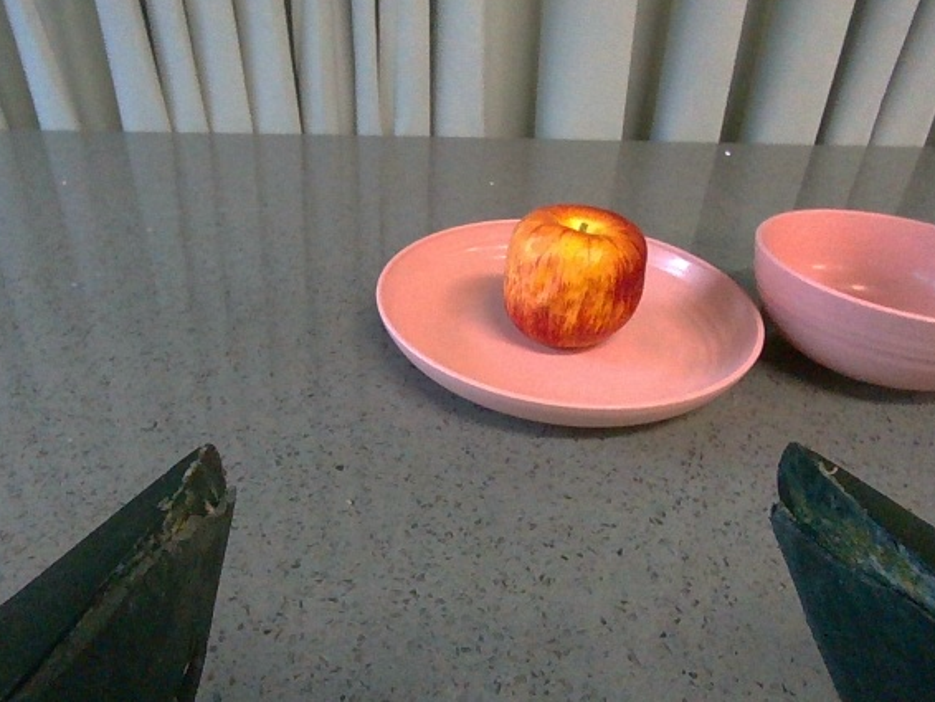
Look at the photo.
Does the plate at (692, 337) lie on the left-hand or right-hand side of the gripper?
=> right
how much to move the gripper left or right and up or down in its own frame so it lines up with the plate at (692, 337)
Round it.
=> right: 13cm / down: 11cm
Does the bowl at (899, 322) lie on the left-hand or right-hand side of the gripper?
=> right
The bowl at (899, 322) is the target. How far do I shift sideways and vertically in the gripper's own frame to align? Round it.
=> right: 19cm / down: 7cm
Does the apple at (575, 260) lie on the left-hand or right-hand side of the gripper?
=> right
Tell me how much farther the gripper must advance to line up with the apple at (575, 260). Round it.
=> 19cm
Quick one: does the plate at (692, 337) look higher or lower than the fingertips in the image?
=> higher
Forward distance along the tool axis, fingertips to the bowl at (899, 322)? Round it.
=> 16cm
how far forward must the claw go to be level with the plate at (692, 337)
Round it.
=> 21cm
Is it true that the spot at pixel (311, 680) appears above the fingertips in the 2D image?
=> no
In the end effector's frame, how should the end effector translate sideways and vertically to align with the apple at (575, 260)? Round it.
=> right: 6cm / down: 6cm
